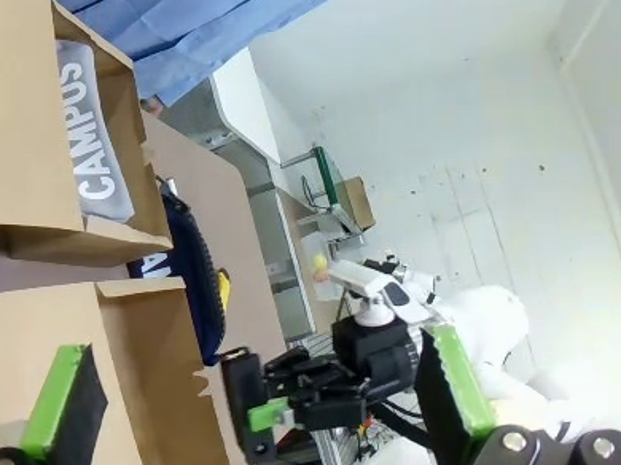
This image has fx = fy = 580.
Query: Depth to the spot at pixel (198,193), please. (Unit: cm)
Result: 100 centimeters
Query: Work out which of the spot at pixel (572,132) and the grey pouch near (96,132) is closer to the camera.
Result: the grey pouch near (96,132)
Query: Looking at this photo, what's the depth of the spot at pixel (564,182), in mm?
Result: 3473 millimeters
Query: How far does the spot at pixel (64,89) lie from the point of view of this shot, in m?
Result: 0.50 meters
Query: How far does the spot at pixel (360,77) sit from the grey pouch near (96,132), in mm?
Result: 3149 millimeters
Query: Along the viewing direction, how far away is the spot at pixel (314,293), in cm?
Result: 229 centimeters
